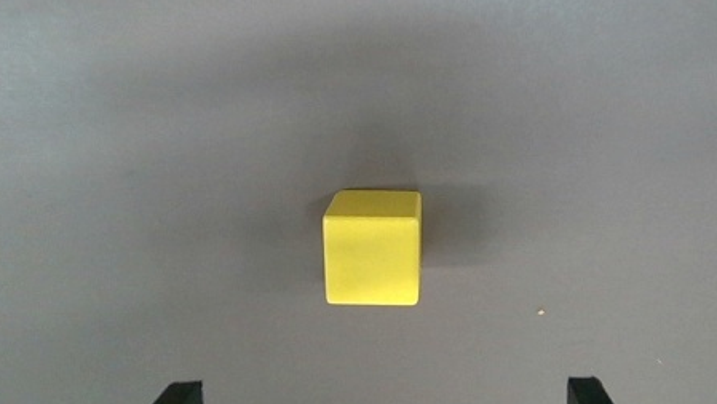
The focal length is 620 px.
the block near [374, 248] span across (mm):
50
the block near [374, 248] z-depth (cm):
31.9
